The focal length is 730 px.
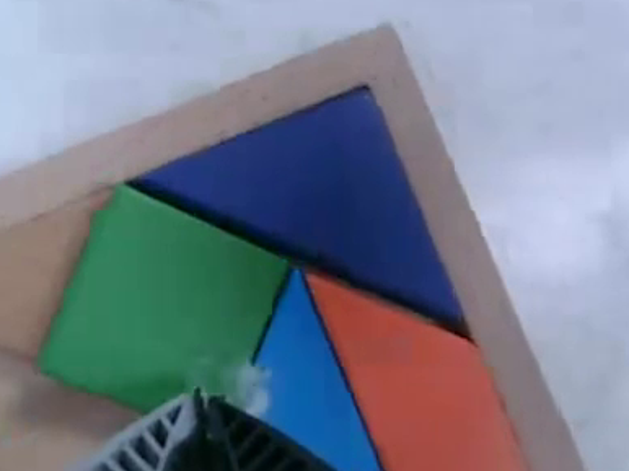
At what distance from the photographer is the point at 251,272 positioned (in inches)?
5.42

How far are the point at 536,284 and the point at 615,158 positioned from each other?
0.032m

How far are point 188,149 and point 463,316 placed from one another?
6.2cm

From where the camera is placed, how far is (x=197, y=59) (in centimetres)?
15.4

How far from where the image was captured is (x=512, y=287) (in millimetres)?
156

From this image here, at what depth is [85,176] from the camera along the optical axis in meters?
0.137

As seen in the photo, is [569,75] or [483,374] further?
[569,75]

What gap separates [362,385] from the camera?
0.138 meters

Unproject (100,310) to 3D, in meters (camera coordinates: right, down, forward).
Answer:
(-0.040, 0.014, 0.133)

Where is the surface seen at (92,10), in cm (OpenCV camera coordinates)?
(-4.6, -4.6, 15.2)

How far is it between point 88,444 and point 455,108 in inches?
3.98

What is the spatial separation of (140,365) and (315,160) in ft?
0.168

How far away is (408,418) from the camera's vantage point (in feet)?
0.453

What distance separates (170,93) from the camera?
152 mm

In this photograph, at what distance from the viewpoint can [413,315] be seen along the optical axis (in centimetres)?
14.2
